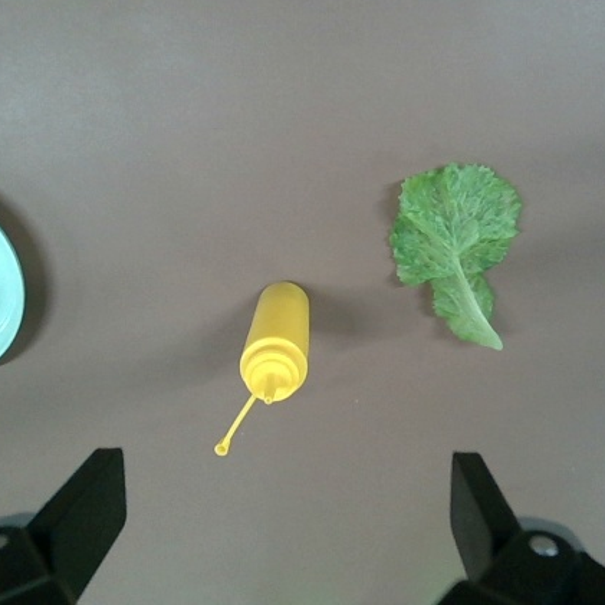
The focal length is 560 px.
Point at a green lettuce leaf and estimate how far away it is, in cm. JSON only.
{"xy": [456, 227], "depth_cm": 48.5}
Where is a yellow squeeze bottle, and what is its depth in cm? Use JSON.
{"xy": [273, 361], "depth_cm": 38.1}
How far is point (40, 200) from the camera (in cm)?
49.7
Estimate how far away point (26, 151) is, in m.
0.485
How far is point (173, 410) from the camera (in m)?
0.558
